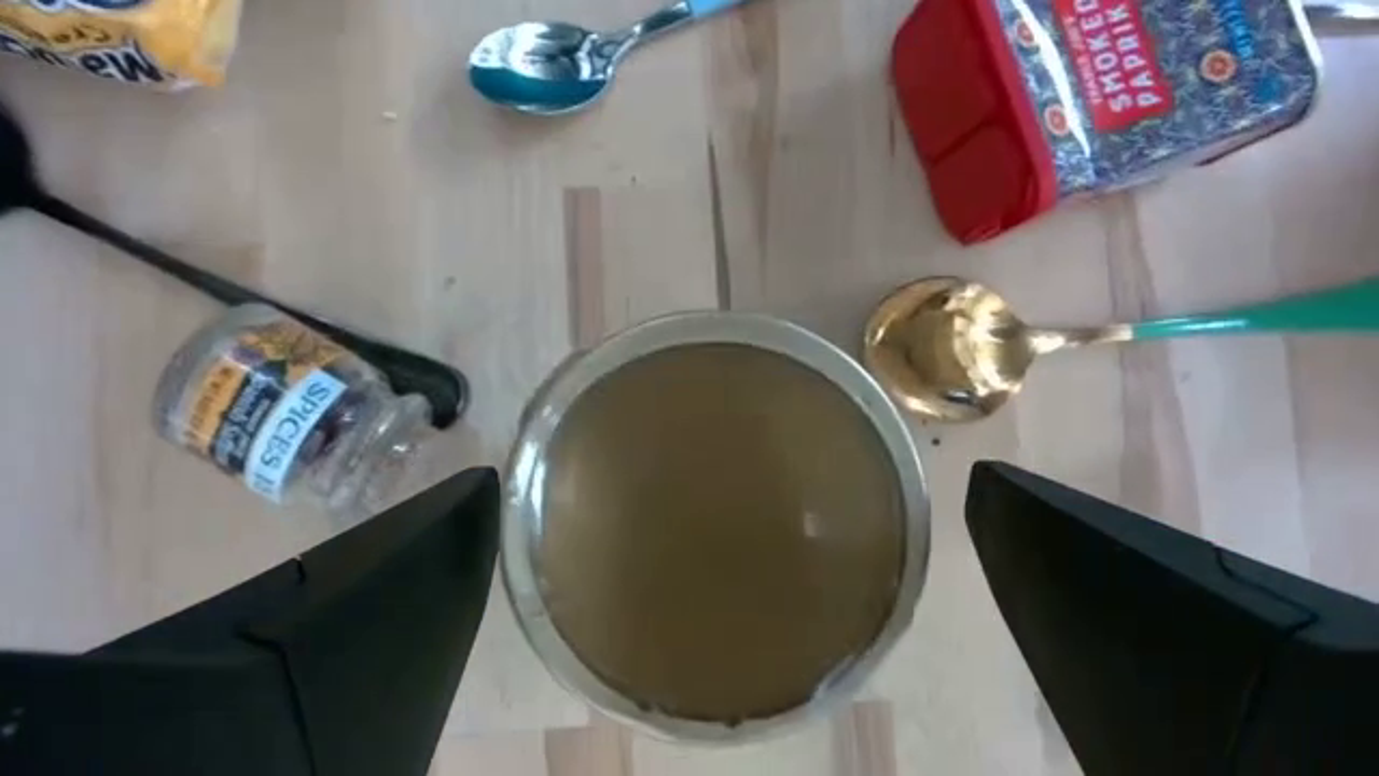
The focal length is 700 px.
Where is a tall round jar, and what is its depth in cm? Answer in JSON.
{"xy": [722, 518], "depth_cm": 9.7}
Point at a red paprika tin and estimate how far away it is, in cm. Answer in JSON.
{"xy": [1099, 98], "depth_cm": 17.0}
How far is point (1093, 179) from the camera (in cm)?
16.8
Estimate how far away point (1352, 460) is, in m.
0.214
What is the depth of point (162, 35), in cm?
16.2
